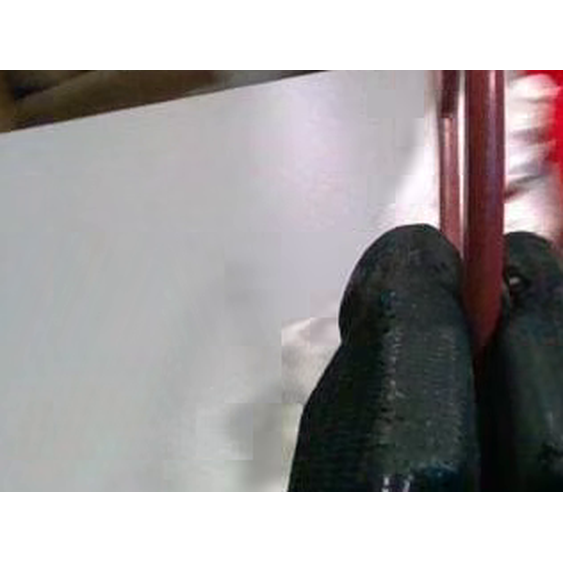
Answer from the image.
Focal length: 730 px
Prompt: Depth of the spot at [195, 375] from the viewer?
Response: 369 mm.

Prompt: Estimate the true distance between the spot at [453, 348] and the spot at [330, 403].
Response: 12 mm.

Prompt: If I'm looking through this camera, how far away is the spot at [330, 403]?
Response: 66 mm.

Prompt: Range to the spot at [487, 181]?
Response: 68 mm.

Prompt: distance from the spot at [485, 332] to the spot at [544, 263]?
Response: 11 mm.

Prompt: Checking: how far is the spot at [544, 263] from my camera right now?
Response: 77 mm.

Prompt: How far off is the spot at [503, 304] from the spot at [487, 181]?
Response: 14 mm.

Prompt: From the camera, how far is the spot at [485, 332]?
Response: 73 mm.

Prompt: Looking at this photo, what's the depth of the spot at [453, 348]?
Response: 66 mm.

